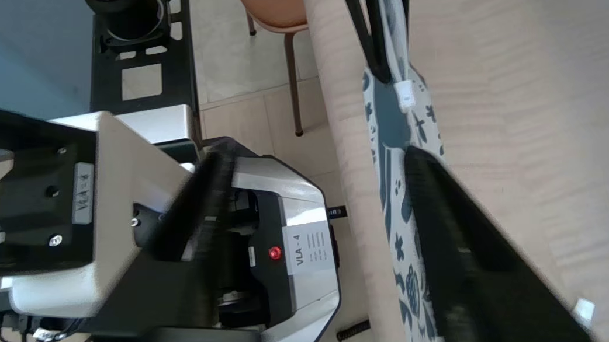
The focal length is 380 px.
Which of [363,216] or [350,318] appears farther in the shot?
[350,318]

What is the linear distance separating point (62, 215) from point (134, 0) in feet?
1.298

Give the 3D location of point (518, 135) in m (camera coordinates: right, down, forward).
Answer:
(0.169, -0.028, 0.302)

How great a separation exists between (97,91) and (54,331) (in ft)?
1.100

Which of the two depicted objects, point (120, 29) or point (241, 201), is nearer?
point (120, 29)

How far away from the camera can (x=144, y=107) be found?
0.542 metres

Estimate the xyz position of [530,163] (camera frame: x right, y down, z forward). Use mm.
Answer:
(173, -6, 293)

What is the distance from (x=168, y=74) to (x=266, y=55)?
86.7cm

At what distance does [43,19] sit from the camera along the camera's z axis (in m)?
0.948

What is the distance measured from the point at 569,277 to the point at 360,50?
0.239 metres

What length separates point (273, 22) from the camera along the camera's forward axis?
2.499 ft

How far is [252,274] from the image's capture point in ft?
2.793

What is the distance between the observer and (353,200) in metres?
0.302

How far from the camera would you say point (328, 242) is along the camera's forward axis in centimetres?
84.0

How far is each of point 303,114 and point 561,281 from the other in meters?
1.050

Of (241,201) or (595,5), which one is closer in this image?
(595,5)

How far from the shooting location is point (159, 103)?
54.1 cm

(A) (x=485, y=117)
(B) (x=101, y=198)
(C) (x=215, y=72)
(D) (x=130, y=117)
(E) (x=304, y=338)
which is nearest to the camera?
(B) (x=101, y=198)

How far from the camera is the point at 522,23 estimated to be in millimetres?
334

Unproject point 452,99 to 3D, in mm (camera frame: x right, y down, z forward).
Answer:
(124, -60, 318)

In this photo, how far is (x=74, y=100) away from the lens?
107.8 cm

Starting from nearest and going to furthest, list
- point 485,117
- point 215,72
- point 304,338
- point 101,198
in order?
point 101,198
point 485,117
point 304,338
point 215,72

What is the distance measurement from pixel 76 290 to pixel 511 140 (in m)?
0.333
